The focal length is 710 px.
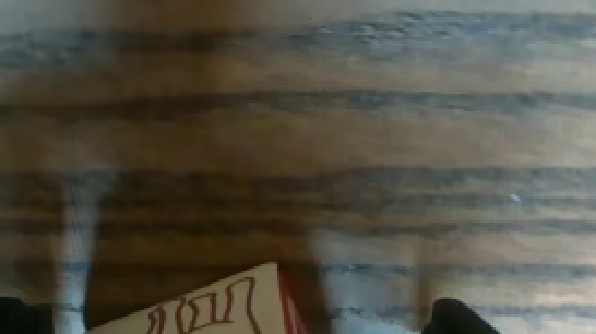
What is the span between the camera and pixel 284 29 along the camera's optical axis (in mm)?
89

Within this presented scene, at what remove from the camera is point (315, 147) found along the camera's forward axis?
96 millimetres

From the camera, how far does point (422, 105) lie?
95 mm

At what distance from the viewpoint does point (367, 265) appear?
103 mm

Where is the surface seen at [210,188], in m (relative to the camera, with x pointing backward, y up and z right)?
(-0.096, -0.003, -0.012)

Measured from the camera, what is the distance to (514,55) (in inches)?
3.69

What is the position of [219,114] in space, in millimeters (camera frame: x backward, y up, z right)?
(-93, 7, -11)

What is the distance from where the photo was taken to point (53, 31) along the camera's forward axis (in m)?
0.086

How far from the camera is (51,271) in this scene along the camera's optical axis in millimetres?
99

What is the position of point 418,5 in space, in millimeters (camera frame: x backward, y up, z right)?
(-90, 20, 15)

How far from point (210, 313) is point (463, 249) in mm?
36

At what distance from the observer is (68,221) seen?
96 mm

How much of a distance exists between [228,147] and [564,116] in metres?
0.044

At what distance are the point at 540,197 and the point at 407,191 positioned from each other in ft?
0.060

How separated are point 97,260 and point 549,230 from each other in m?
0.063

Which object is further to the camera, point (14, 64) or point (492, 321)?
point (492, 321)

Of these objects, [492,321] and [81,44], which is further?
[492,321]

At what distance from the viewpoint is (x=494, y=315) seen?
0.354 feet
